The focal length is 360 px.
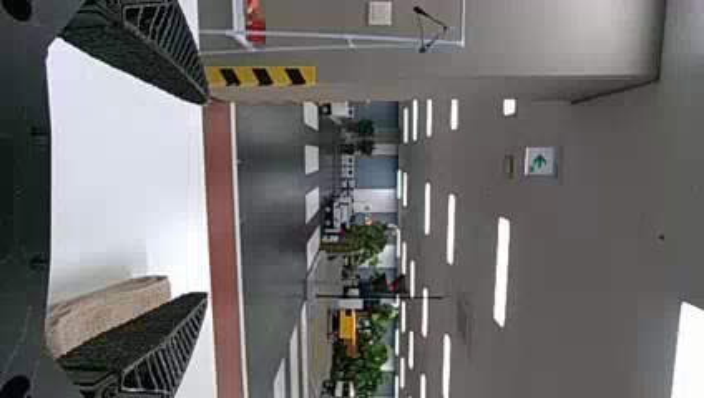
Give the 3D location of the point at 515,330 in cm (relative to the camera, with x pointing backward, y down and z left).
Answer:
(-383.9, 143.6, -175.5)

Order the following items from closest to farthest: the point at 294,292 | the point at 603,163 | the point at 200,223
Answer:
1. the point at 200,223
2. the point at 603,163
3. the point at 294,292

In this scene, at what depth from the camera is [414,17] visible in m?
1.965

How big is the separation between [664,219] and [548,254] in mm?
1274

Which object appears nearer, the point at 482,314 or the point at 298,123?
the point at 482,314

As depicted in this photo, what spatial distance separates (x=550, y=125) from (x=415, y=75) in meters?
1.758

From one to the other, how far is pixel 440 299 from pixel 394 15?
245.04 inches

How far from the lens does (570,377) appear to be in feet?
9.205

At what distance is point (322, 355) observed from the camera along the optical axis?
27.500 feet

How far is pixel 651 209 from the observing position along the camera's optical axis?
200.5 cm

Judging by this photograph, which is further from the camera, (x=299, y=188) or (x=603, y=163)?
(x=299, y=188)

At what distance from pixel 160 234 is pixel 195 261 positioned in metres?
0.108

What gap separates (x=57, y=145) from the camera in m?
0.308

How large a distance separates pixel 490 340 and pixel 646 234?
3.030 metres

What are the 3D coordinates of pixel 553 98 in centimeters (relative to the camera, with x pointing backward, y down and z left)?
(-264.1, -73.2, -149.0)

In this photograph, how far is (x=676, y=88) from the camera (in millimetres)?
1851

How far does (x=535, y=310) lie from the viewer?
3.389 metres

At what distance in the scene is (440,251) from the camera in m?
7.463

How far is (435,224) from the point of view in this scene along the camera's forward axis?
7.844 metres

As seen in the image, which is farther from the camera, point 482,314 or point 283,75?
point 482,314

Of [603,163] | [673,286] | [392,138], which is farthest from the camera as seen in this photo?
[392,138]

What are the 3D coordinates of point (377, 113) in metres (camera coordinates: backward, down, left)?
(-13.168, -3.074, -0.934)

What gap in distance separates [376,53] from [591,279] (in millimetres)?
2165
